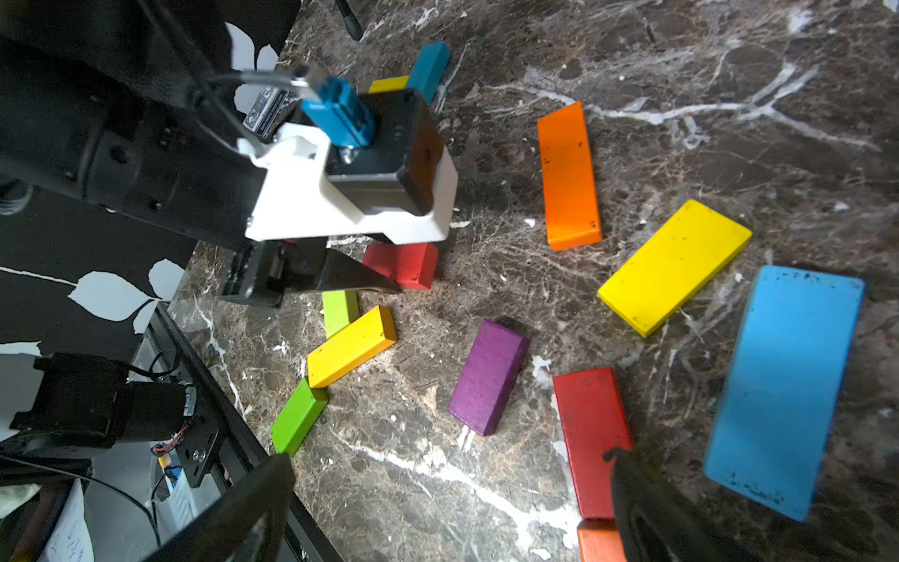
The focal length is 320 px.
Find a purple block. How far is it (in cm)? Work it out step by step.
Pixel: (497, 352)
Opposite edges: (463, 368), (512, 389)
Size in the image = √((512 - 463)² + (389 - 368)²) = 53 px
Actual size ≈ 3.1 cm
Distance from the camera = focal length · actual size / size in the image = 320 · 3.1 / 53 = 18.7 cm
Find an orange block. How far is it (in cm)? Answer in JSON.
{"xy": [569, 186], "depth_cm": 19.2}
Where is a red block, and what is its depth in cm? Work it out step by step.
Pixel: (591, 412)
Opposite edges: (567, 450), (630, 438)
Size in the image = √((630 - 567)² + (450 - 438)²) = 64 px
Actual size ≈ 2.9 cm
Distance from the camera = focal length · actual size / size in the image = 320 · 2.9 / 64 = 14.5 cm
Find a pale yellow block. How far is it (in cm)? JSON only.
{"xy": [694, 244], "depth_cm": 14.8}
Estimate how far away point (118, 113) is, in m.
0.117
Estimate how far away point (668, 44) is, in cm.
19.6
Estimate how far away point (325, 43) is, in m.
0.493
